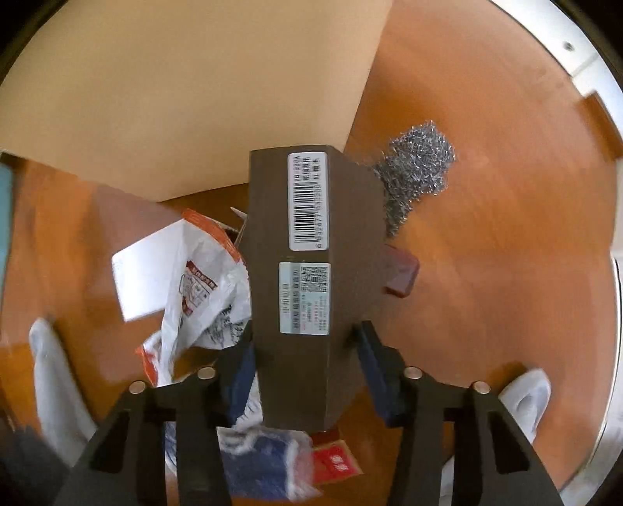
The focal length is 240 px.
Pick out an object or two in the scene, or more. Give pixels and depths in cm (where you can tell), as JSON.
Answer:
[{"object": "white box", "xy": [147, 272], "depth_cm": 19.3}, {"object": "small dark red block", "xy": [400, 272], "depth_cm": 18.0}, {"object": "cream trash bin", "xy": [186, 89]}, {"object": "brown box", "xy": [307, 288], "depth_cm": 8.9}, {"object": "red packet", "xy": [335, 461], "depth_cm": 18.1}, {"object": "blue packet", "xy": [264, 463]}]

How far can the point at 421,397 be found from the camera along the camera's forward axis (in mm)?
60

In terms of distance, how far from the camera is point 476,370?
0.607 ft

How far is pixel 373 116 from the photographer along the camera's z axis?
19.3 cm

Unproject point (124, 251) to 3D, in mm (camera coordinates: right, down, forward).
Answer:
(-192, -15, 194)

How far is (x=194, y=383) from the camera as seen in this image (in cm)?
6.7

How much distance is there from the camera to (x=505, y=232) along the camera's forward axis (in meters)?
0.189

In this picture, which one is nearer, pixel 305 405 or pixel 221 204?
pixel 305 405

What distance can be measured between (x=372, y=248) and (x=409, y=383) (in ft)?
0.271

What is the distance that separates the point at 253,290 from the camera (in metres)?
0.093

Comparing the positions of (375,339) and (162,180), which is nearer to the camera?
(375,339)

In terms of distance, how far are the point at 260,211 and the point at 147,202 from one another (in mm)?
185

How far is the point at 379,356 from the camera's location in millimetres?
86

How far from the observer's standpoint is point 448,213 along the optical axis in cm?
19.1

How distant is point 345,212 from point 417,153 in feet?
0.498

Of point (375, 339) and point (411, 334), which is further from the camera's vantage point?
point (411, 334)

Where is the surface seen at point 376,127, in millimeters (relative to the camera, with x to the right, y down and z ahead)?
(63, -132, 193)

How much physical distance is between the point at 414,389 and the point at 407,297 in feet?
0.437
